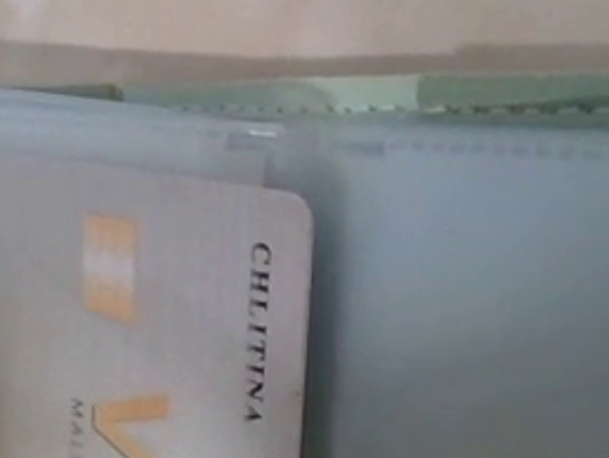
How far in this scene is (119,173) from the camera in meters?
0.100

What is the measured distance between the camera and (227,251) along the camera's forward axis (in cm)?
9.0

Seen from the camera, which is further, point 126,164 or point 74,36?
point 74,36

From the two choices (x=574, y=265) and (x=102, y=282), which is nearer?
(x=574, y=265)

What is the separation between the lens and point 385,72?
0.093m

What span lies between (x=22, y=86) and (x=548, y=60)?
0.076m

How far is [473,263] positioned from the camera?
76 millimetres

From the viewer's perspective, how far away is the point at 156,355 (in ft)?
0.318

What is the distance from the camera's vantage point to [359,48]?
0.095m

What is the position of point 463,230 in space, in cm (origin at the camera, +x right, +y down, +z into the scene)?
(1.3, 0.0, 7.7)

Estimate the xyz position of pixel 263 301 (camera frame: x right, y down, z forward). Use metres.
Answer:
(-0.004, 0.007, 0.088)

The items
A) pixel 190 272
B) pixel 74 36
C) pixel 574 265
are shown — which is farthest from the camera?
pixel 74 36

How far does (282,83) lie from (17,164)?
0.035 m

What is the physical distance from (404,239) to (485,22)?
22mm

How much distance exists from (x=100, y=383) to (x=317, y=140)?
39 mm

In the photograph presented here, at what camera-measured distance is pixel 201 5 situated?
0.354 feet

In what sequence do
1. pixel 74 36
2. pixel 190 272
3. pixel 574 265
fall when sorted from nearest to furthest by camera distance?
pixel 574 265
pixel 190 272
pixel 74 36

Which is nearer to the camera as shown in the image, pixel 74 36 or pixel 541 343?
pixel 541 343

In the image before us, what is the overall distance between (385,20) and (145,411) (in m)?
0.048

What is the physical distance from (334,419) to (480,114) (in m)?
0.031

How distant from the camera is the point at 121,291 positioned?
10.0 cm

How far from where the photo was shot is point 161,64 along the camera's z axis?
0.112m

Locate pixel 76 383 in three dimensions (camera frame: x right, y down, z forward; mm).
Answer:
(-26, 18, 106)
